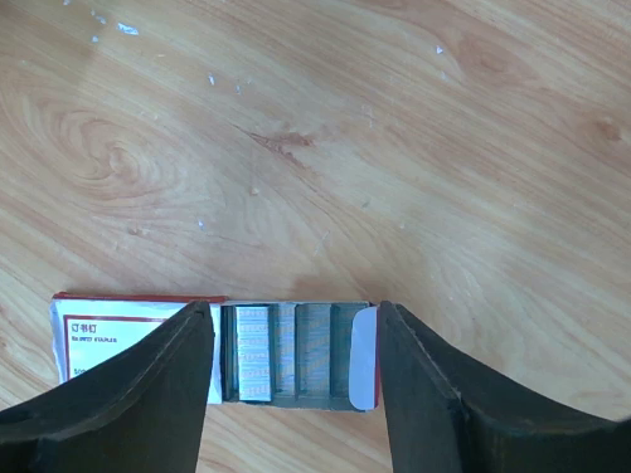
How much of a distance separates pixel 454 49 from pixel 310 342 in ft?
0.380

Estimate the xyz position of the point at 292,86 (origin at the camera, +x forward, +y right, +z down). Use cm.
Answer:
(19.9, -0.8, -5.5)

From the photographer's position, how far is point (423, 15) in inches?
7.58

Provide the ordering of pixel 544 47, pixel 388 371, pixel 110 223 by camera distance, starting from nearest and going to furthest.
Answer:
pixel 388 371 < pixel 544 47 < pixel 110 223

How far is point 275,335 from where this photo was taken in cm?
19.8

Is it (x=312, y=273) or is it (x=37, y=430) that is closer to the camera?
(x=37, y=430)

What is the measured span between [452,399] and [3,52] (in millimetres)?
216

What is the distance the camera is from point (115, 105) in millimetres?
206

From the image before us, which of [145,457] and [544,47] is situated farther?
[544,47]

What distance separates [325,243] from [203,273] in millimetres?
49

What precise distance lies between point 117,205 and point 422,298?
122 mm

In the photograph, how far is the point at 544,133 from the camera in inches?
7.52

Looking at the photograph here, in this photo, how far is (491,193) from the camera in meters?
0.194

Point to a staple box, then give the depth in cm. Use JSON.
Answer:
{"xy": [96, 332], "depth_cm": 20.2}

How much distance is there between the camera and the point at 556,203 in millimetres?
192

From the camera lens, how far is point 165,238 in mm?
208

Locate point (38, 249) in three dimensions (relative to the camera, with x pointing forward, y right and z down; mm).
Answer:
(213, -112, 5)

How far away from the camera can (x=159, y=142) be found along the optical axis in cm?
20.5
